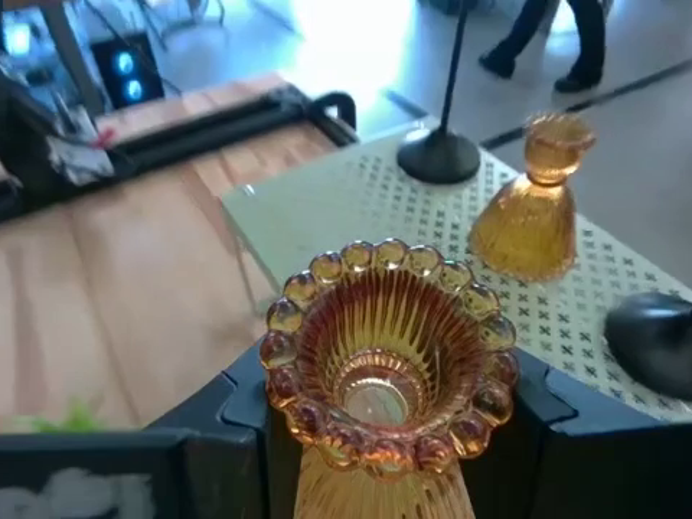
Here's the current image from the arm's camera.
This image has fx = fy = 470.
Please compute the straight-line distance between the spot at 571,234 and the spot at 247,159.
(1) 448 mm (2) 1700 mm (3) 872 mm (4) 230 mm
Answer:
(1) 448 mm
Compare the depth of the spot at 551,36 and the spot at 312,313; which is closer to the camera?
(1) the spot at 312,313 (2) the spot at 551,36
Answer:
(1) the spot at 312,313
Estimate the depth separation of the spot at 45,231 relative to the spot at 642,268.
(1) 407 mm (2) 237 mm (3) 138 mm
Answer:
(2) 237 mm
